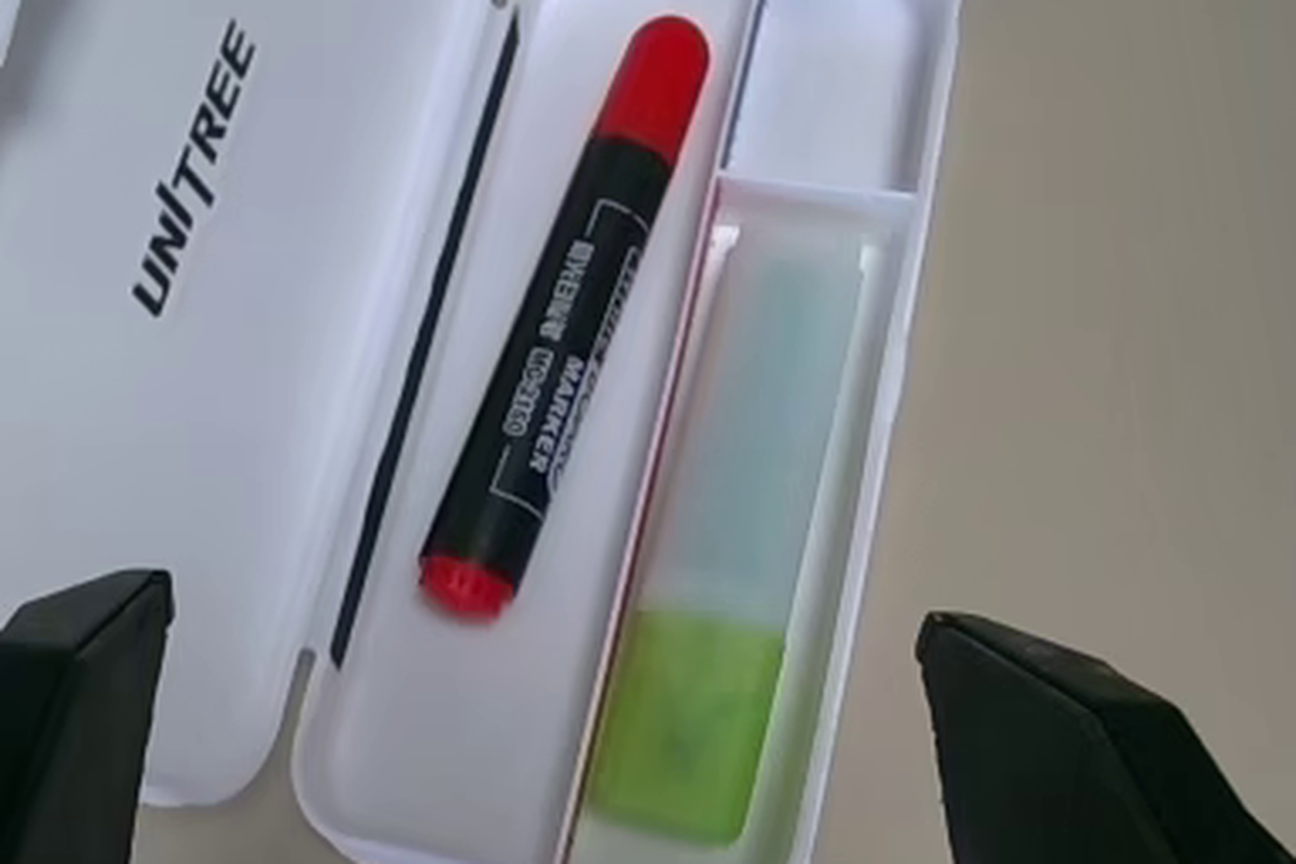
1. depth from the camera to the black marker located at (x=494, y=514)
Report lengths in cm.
Approximately 22.9 cm
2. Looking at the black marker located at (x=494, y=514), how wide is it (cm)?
Approximately 1.7 cm
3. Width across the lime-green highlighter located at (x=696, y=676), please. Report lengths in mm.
Approximately 27 mm
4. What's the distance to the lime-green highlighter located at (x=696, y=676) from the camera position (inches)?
Approximately 8.5 in
